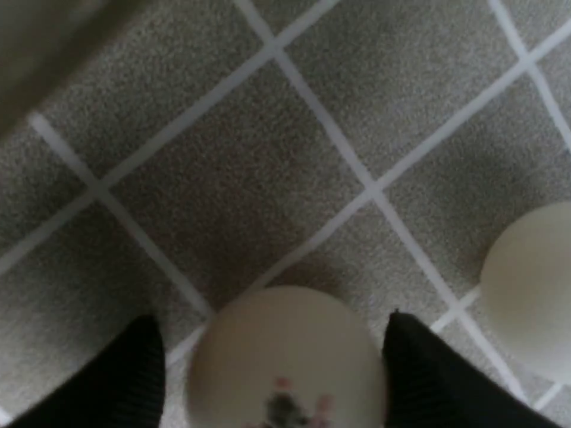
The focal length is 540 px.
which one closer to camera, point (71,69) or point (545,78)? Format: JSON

{"result": "point (71,69)"}

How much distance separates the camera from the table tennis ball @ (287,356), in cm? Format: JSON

{"result_cm": 8.8}

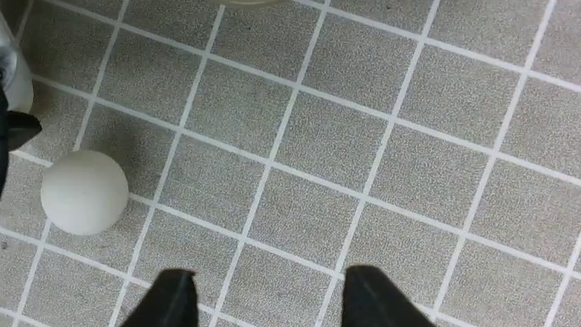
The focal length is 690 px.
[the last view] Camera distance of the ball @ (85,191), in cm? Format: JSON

{"result_cm": 32.3}

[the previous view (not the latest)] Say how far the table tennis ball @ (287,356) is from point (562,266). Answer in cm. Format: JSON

{"result_cm": 5.5}

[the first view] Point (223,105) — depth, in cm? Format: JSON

{"result_cm": 10.5}

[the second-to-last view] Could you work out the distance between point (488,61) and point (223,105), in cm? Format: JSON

{"result_cm": 5.9}

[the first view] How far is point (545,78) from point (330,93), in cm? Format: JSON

{"result_cm": 5.1}

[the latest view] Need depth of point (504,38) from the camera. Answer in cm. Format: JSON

{"result_cm": 33.0}

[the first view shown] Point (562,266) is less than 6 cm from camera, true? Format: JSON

{"result": false}

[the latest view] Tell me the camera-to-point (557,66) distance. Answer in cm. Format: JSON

{"result_cm": 32.8}

